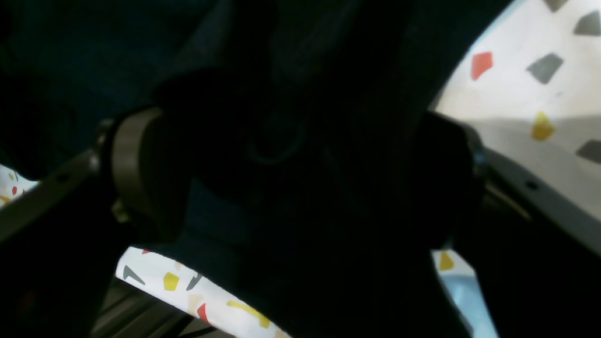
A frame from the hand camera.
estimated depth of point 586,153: 9.2 cm.
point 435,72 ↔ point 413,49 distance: 0.9 cm.
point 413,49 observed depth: 8.5 cm.
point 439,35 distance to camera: 8.2 cm.
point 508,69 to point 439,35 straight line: 2.9 cm.
